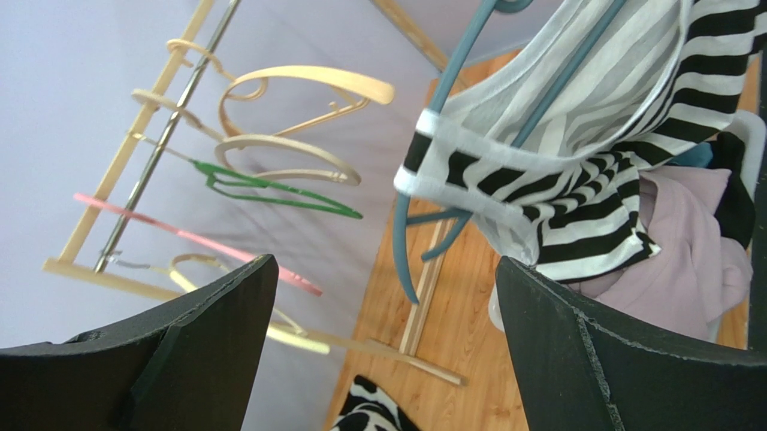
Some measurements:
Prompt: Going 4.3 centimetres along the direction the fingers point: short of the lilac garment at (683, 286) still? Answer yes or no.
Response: Yes.

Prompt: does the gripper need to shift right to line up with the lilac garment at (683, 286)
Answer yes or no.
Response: Yes.

